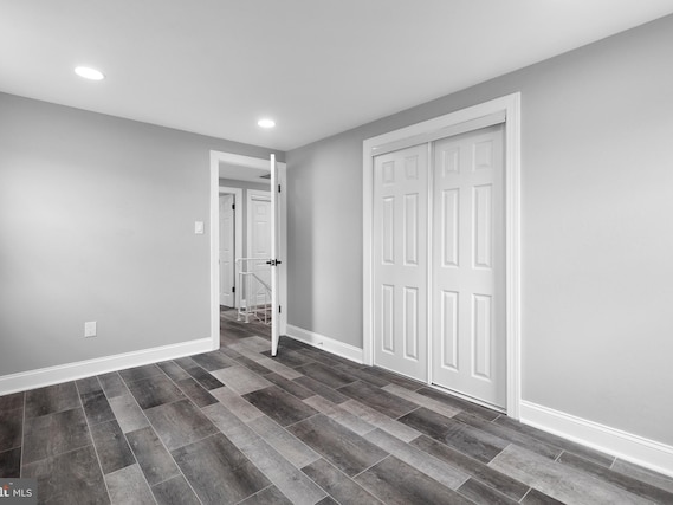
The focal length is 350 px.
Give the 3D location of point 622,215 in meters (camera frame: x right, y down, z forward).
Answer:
(1.61, -0.21, 1.96)

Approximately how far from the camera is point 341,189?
3.73 meters

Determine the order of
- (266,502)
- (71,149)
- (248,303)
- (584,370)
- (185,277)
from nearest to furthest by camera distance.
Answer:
(266,502) → (584,370) → (71,149) → (185,277) → (248,303)

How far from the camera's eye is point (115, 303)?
3.26 meters

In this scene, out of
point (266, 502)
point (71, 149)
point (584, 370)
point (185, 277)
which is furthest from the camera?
point (185, 277)

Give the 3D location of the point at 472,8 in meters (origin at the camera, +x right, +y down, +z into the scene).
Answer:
(0.69, -1.24, 1.77)

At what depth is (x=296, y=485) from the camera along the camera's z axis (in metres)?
1.71

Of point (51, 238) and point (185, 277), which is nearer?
point (51, 238)

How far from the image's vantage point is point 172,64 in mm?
2287

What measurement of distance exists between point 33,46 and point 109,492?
2.54 m

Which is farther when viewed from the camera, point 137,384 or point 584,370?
point 137,384

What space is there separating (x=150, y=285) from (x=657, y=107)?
4.06 metres

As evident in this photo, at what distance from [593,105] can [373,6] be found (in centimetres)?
141

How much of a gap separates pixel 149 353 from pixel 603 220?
389 cm

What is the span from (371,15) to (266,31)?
0.59 meters

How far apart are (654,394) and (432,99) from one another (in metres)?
2.43

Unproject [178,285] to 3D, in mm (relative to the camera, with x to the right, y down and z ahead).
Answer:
(-1666, 348, 3624)

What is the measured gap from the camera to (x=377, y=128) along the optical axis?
10.9 ft

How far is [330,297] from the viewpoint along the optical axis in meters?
3.88

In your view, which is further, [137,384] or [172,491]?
[137,384]

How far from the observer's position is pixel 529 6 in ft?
5.71

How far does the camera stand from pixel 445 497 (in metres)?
1.63

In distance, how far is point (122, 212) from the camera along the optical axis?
10.8 ft
